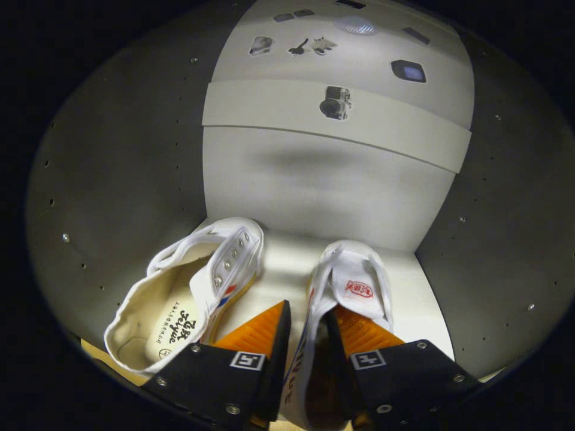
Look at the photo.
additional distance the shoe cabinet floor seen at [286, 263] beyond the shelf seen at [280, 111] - 1.5in.
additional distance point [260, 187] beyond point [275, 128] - 1.8in.
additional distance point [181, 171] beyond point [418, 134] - 1.5in.
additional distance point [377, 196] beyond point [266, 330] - 4.7in.
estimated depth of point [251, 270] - 7.3in.
